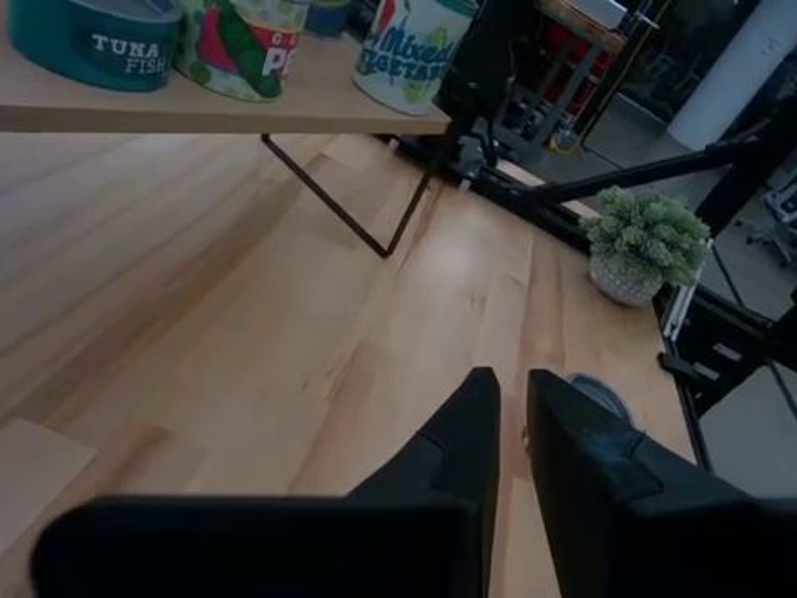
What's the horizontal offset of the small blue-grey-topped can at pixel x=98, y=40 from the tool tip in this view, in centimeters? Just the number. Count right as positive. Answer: -17.0
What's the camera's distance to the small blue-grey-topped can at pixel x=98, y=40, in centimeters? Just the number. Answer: 22.8
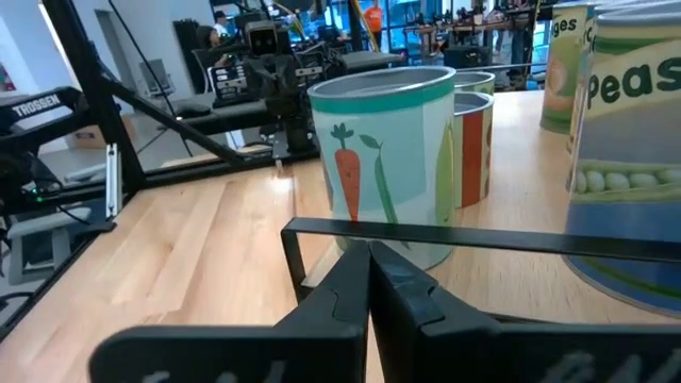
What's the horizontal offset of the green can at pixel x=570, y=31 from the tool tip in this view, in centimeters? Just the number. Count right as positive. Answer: +16.8
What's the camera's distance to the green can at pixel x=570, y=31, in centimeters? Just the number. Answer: 26.4
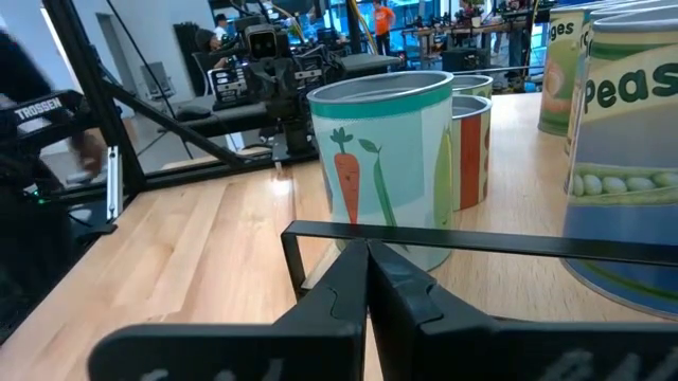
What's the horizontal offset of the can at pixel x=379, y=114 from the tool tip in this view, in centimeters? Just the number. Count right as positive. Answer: +0.6
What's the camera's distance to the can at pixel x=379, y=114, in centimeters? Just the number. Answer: 13.3
